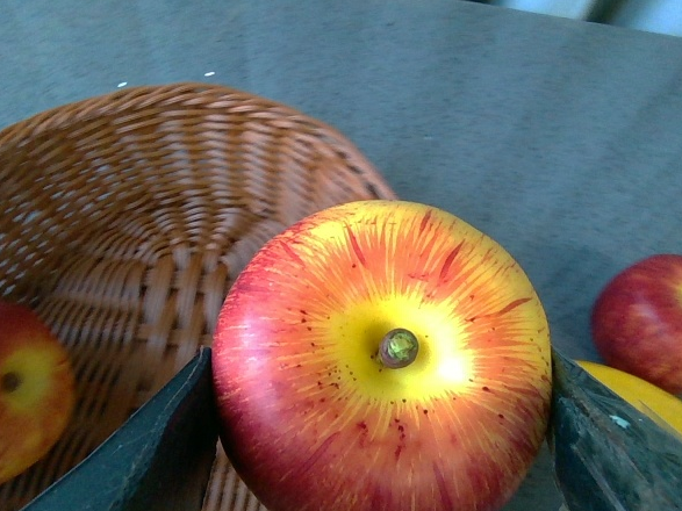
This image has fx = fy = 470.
how far apart the basket apple near (13, 388) and the held apple near (386, 364)
(in millimeters) Return JSON.
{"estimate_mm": 158}
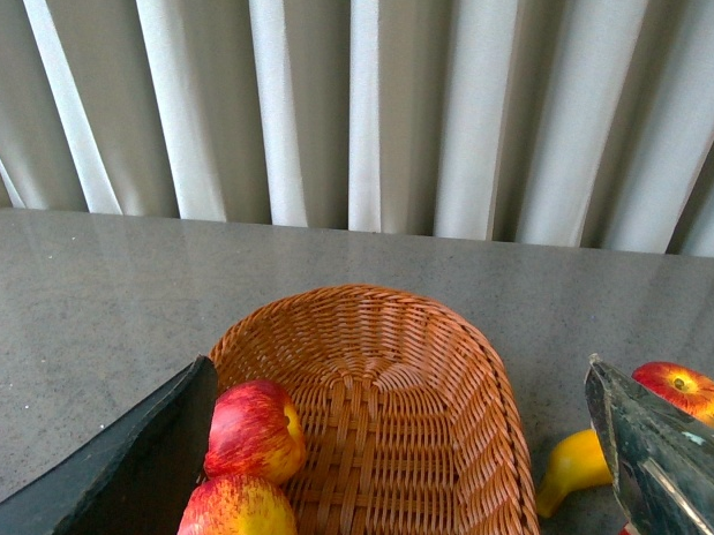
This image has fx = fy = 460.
how far apart the curtain near (368, 108) and the red apple near (253, 432)
(in millimeters) Return JSON.
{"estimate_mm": 436}
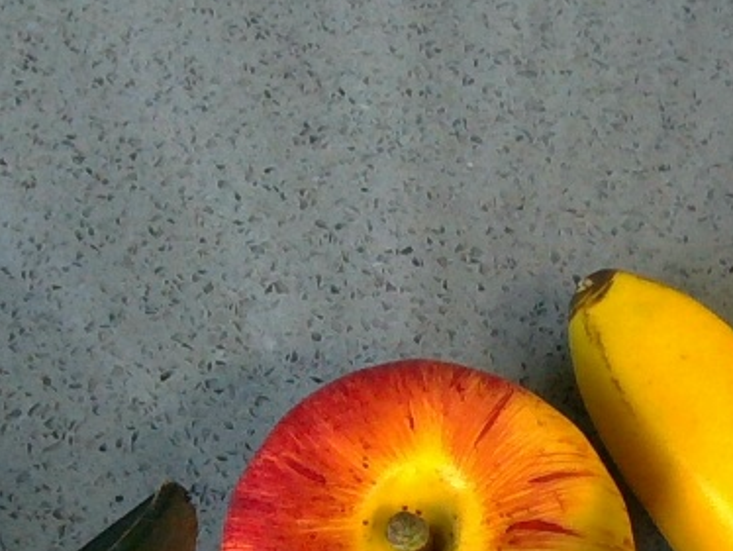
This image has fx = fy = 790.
how far apart the banana near (730, 497) and pixel (475, 385)
(in millimeters) Return JSON.
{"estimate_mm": 55}
